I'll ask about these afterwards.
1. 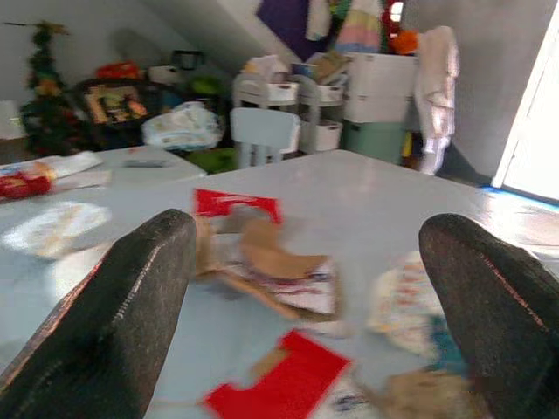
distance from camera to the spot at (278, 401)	8.6 inches
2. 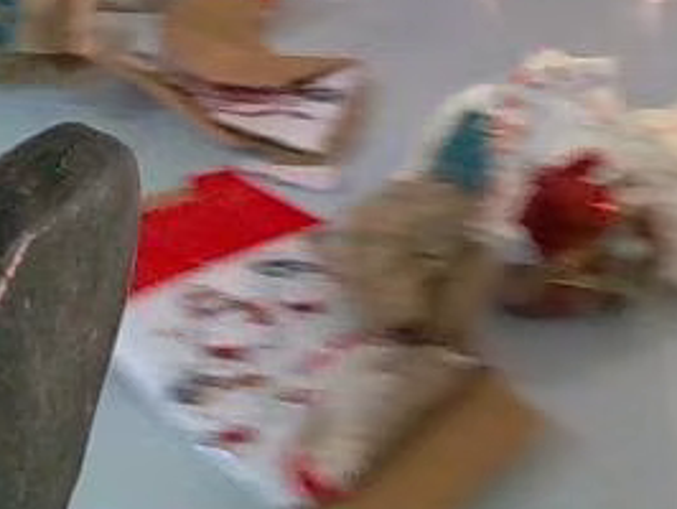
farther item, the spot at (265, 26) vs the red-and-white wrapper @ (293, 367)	the spot at (265, 26)
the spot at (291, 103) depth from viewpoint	16.9 inches
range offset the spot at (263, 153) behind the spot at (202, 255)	2.8 inches
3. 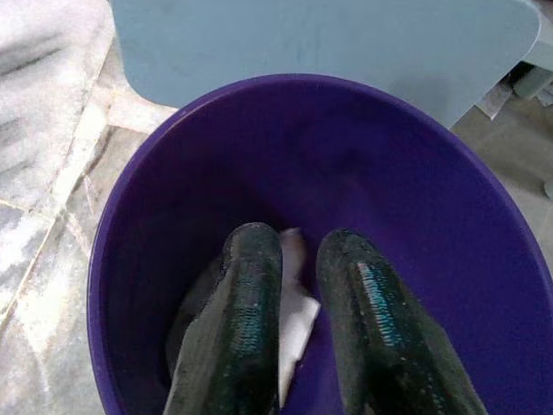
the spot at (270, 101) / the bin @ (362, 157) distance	3.9 inches
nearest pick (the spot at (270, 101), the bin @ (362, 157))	the spot at (270, 101)
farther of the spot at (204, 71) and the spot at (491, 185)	the spot at (204, 71)
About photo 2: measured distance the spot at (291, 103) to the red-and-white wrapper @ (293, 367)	6.8 inches
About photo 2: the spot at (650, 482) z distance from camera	10.6 inches
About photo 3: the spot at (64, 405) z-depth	22.0 inches
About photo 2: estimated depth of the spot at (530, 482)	10.5 inches
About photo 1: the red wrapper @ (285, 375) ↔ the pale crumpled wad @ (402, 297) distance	5.7 inches
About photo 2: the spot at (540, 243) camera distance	13.2 inches
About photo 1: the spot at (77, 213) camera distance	13.8 inches
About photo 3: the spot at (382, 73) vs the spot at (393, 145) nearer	the spot at (393, 145)
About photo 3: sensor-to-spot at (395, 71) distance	12.9 inches
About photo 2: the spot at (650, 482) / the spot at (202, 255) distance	5.7 inches
